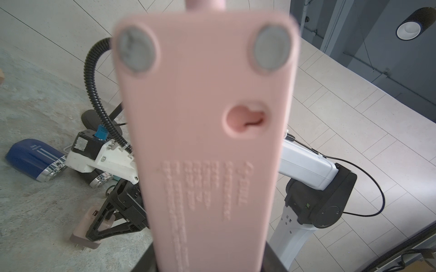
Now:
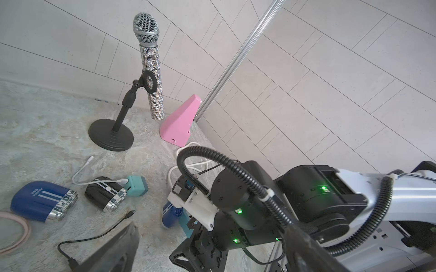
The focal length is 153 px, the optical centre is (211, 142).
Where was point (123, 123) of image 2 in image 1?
[115, 120]
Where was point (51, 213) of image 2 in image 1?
[45, 170]
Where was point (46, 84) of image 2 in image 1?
[47, 67]
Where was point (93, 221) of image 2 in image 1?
[78, 191]
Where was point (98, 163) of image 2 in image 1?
hidden
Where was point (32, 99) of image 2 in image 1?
[33, 75]
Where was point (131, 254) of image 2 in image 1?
on the gripper
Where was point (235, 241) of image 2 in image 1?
moved
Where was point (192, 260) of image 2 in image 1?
moved
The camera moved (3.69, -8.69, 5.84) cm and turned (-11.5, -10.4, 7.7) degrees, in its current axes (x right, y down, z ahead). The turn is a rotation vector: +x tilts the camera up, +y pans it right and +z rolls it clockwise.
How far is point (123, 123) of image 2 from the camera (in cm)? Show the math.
Same point in image 1: (115, 120)
Lens distortion: small
Without the rotation = (115, 120) rotated by (11.5, 10.4, -7.7) degrees = (143, 102)
Disparity in y = 102 - 123 = -21 px
Pixels from centre = 102 - 142 = -40 px
Depth = (focal length * move down - pixels from centre * move ahead) / disparity = (153 * (-8.69) - (-40) * 5.84) / (-21) = (-1329.57 - (-233.6)) / (-21) = -1095.97 / (-21) = 52.2 cm
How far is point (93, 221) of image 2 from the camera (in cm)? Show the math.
Same point in image 1: (78, 191)
Lens distortion: small, but non-square pixels can throw off triangulation
Depth ≈ 29.1 cm
